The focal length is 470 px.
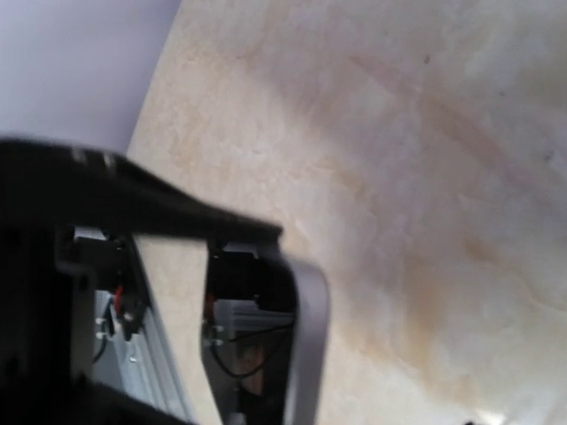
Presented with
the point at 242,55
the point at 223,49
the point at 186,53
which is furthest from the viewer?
the point at 186,53

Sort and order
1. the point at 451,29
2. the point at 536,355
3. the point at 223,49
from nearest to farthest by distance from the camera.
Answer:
the point at 536,355
the point at 451,29
the point at 223,49

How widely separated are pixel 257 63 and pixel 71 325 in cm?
27.5

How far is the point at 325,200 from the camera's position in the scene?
27.1 centimetres

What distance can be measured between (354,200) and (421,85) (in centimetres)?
7.0

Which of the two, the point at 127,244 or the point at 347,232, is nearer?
the point at 347,232

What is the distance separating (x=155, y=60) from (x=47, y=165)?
0.609 metres

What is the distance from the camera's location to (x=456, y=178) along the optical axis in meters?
0.198

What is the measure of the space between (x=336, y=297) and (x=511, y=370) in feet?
0.349

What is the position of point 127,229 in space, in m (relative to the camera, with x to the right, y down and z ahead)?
(-0.040, 0.004, 0.116)

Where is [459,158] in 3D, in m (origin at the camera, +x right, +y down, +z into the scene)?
(0.077, -0.024, 0.198)

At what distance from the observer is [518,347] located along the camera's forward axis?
0.160 meters

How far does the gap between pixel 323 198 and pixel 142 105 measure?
0.462 m

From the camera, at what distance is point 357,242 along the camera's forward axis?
0.243 meters

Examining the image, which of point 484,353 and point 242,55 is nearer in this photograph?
point 484,353

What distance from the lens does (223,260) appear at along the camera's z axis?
0.139 meters

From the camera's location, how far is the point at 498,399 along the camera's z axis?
162 millimetres

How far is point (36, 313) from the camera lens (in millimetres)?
137

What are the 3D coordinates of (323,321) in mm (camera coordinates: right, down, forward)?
(8, 23, 97)

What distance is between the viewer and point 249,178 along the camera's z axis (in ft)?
1.147

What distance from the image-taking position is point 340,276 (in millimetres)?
250

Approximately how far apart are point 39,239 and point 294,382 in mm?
91
